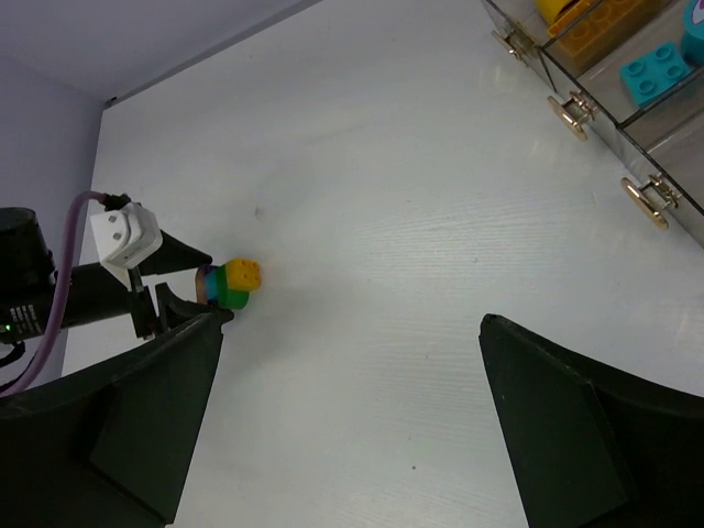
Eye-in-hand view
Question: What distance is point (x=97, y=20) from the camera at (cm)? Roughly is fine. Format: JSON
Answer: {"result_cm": 64}

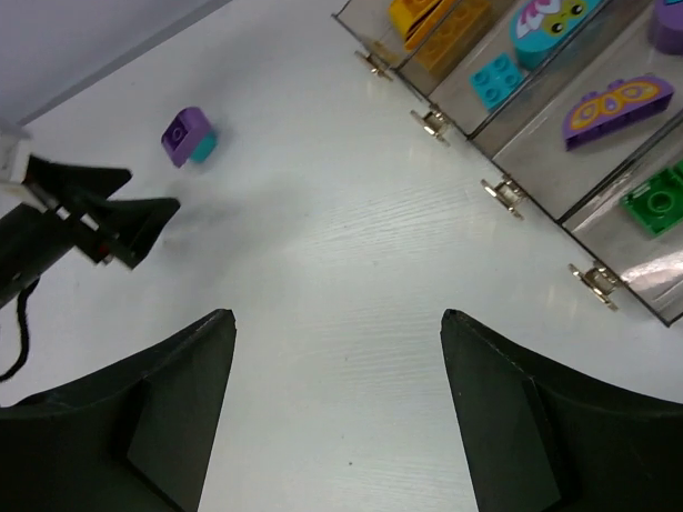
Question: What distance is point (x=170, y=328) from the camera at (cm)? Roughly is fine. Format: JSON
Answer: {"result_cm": 51}

